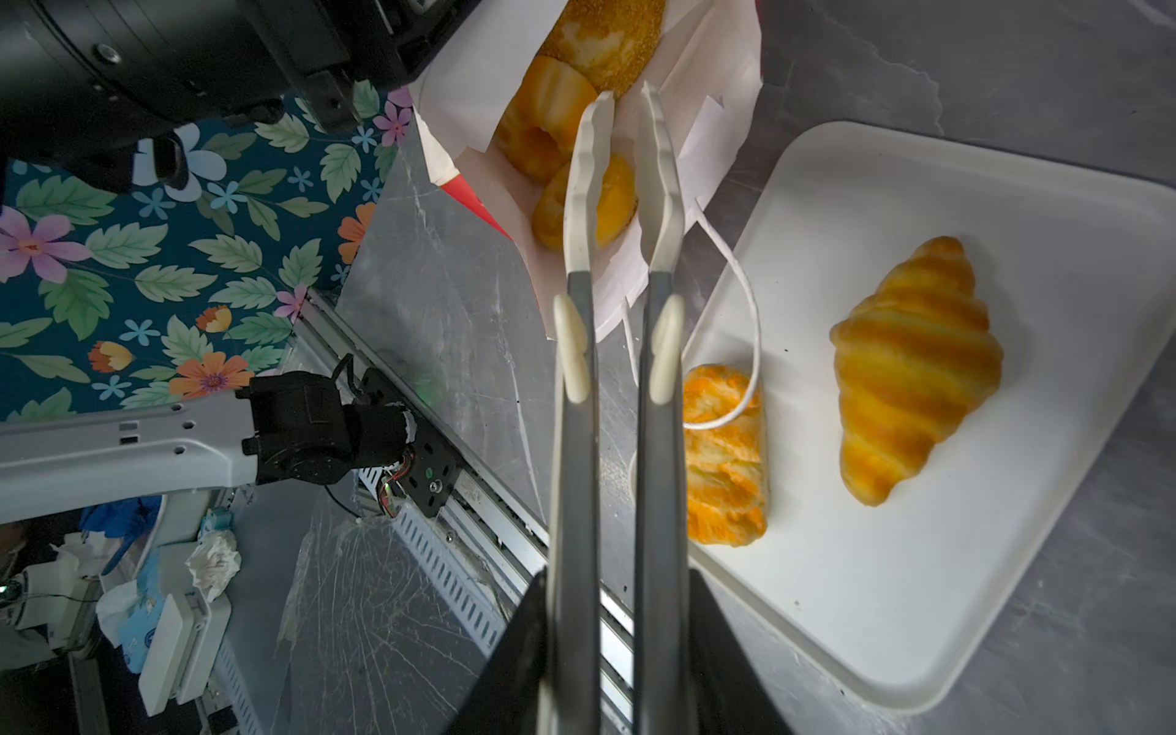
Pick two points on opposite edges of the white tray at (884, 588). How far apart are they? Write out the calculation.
Real size ≈ 32.1 cm
Edges: (870, 702), (982, 149)
Size in pixels = sqrt((982 - 870)^2 + (702 - 149)^2) = 564 px
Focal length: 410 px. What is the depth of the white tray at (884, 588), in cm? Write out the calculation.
Distance = focal length * real size / size in pixels = 410 * 32.1 / 564 = 23.3 cm
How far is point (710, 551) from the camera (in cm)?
30.2
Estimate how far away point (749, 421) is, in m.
0.264
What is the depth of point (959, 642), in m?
0.229
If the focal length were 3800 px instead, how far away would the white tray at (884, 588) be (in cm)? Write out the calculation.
Distance = focal length * real size / size in pixels = 3800 * 32.1 / 564 = 216.3 cm
